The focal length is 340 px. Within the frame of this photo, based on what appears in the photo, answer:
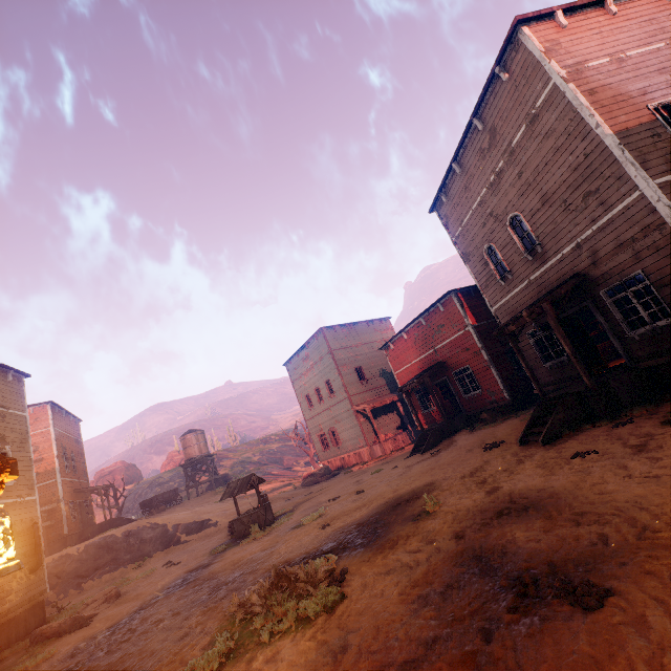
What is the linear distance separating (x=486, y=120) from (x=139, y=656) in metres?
17.8

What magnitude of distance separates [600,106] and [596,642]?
11.6 metres

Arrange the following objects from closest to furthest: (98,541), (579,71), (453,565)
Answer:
(453,565) → (579,71) → (98,541)

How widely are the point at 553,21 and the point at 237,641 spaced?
55.6 feet

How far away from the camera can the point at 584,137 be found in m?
9.16

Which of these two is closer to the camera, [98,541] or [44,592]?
[44,592]

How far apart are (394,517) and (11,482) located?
1629cm

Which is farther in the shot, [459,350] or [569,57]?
[459,350]

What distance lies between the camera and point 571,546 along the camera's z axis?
4344mm

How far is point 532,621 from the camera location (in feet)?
11.2

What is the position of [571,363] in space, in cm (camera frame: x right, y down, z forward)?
(868, 102, 1231)

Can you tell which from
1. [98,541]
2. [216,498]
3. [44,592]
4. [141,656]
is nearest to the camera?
[141,656]

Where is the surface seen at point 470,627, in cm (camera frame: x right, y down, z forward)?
(148, 320, 367)

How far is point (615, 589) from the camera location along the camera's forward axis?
3371mm

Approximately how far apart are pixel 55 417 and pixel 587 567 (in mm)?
35402

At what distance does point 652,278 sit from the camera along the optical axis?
876cm

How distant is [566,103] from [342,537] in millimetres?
13212

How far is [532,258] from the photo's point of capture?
12.3 meters

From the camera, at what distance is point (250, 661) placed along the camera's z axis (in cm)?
478

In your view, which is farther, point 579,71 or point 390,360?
point 390,360

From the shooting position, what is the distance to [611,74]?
30.5ft

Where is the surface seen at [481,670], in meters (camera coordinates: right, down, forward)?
(1.34, 3.06, 3.06)

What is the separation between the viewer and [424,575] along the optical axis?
5188 millimetres
